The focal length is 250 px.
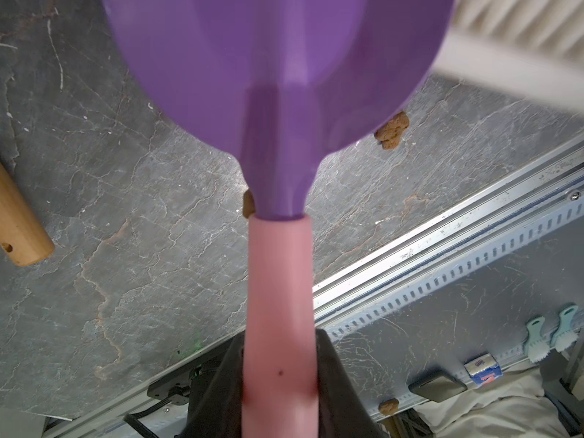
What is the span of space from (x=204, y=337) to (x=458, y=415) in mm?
827

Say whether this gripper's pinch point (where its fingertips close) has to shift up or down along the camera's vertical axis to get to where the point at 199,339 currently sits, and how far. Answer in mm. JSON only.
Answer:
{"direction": "down", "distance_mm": 95}

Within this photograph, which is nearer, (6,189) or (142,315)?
(6,189)

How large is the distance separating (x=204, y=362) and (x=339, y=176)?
0.944 ft

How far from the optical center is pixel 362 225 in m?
0.251

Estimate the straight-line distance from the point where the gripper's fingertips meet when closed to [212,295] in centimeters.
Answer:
19.1

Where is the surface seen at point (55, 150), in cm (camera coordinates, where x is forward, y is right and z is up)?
(15.5, -15.8, 4.3)

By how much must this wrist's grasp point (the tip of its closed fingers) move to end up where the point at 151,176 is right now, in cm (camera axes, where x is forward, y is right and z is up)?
(8.1, -10.1, 7.7)

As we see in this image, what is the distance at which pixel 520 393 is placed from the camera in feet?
2.499

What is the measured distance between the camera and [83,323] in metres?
0.255

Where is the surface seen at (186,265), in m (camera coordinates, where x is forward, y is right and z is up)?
(0.235, -0.103, -0.042)

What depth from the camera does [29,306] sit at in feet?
0.745

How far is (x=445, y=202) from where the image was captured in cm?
25.6

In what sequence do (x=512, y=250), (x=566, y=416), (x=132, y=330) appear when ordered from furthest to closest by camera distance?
(x=566, y=416) → (x=512, y=250) → (x=132, y=330)

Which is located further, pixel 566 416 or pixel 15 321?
pixel 566 416

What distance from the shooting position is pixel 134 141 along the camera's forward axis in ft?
0.529

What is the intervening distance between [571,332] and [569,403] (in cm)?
39.1

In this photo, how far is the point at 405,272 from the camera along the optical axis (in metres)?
0.311

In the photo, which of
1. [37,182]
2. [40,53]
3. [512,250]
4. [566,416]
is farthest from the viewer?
[566,416]

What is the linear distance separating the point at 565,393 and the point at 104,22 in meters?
1.194

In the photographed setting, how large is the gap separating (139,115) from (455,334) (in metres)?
0.541

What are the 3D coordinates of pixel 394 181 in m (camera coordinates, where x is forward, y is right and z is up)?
(0.227, 0.092, 0.032)

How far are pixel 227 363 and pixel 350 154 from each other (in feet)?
0.551

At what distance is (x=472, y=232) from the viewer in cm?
29.2

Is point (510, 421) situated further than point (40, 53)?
Yes

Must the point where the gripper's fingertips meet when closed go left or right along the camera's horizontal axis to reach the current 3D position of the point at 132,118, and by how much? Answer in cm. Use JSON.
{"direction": "left", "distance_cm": 10.0}

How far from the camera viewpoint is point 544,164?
0.253 meters
